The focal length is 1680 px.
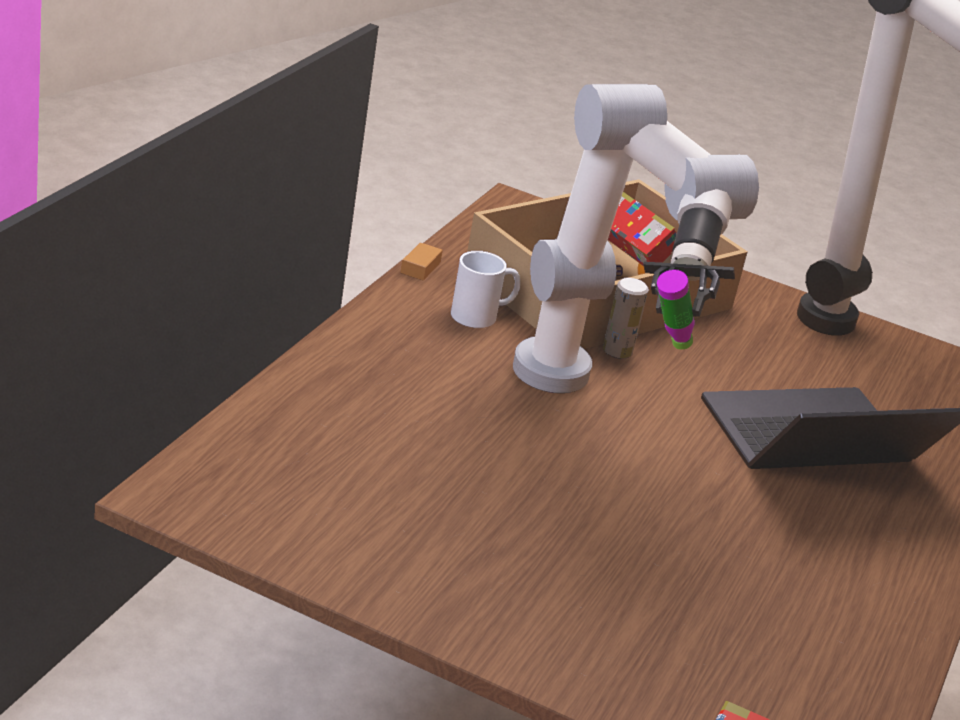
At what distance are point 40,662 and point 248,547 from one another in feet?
3.015

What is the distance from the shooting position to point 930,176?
5.675 meters

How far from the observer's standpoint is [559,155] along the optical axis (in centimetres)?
533.9

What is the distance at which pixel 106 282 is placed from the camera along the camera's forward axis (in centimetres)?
275.7

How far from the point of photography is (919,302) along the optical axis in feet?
15.979

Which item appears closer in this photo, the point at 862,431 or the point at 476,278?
the point at 862,431

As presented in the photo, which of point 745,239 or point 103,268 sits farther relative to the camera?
point 745,239

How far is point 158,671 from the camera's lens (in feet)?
10.199

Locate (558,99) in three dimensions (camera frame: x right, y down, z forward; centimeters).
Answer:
(26.8, -88.9, 572.6)

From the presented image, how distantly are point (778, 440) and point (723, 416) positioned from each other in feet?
0.662

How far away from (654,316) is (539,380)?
32.5cm

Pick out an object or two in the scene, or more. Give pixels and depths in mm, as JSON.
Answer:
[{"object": "mug", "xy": [481, 289], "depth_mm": 2843}, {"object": "can", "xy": [625, 318], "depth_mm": 2824}]

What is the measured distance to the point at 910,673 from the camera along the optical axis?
2286 millimetres

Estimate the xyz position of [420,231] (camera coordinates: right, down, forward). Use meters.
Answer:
(-0.168, -0.364, 4.750)

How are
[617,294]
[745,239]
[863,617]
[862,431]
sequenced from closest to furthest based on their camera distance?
[863,617] < [862,431] < [617,294] < [745,239]

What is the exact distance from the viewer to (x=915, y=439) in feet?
8.692

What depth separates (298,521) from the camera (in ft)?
7.723

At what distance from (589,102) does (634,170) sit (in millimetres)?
2880
